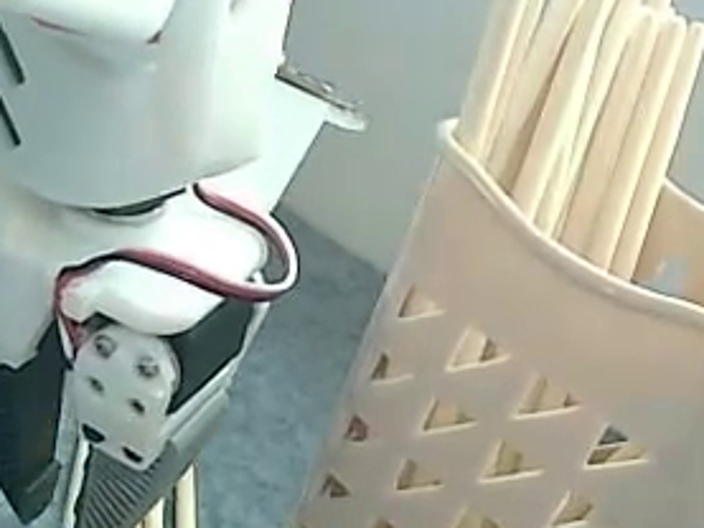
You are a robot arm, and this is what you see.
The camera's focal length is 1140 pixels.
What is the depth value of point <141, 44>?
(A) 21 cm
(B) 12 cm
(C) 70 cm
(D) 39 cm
(A)
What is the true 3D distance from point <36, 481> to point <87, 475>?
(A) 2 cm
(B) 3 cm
(B)
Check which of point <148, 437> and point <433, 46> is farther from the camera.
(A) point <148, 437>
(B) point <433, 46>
(B)
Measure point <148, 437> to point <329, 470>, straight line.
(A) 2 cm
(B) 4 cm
(B)
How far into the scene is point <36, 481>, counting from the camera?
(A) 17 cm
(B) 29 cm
(B)
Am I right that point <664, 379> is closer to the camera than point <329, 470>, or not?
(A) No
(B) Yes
(B)
